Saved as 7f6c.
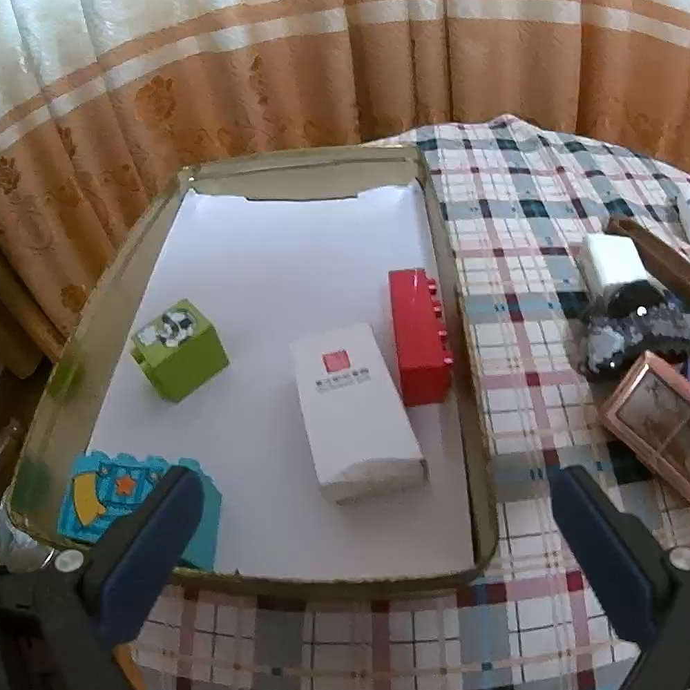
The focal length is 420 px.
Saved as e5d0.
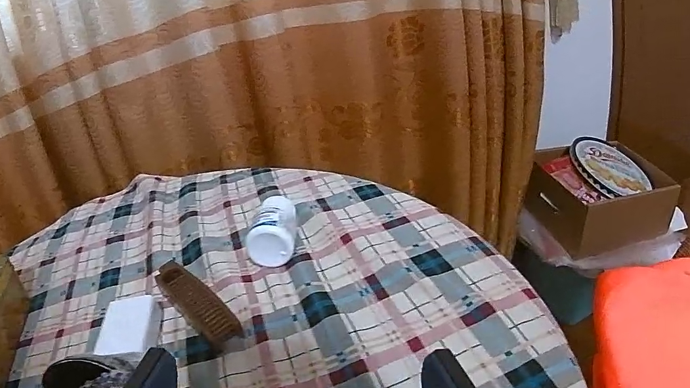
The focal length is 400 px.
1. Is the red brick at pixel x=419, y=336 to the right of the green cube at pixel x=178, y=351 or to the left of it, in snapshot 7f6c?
Right.
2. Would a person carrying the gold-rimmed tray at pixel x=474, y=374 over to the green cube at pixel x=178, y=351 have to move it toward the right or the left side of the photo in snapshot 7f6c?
Left.
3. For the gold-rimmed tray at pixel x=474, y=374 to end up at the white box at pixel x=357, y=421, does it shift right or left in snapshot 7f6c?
Left.
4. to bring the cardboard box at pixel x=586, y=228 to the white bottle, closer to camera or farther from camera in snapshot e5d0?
Closer.
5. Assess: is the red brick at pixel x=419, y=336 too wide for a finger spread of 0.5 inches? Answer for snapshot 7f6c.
Yes.
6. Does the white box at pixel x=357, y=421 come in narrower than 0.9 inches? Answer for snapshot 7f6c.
No.
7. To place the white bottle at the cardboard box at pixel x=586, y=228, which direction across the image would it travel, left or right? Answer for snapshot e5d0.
Right.
